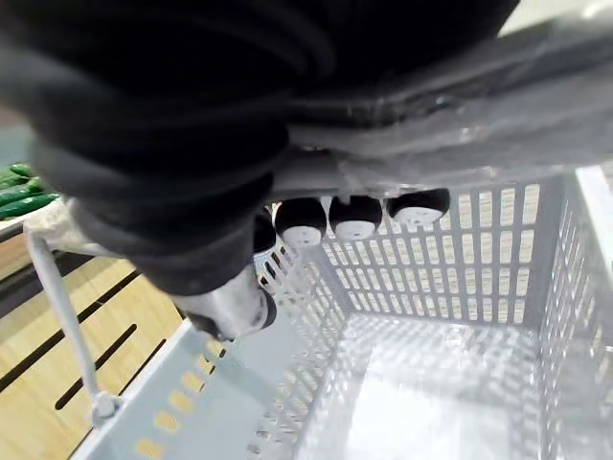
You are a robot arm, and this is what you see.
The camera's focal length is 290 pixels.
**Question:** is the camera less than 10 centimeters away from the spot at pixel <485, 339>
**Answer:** no

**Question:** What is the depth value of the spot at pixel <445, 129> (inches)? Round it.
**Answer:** 3 inches

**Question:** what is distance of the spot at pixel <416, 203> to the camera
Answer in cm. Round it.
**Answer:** 10 centimeters

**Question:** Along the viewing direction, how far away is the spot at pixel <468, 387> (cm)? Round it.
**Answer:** 29 centimeters

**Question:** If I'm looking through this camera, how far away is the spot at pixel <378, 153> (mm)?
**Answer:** 75 millimeters

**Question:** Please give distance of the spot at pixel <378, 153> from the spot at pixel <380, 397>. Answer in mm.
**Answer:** 311 millimeters

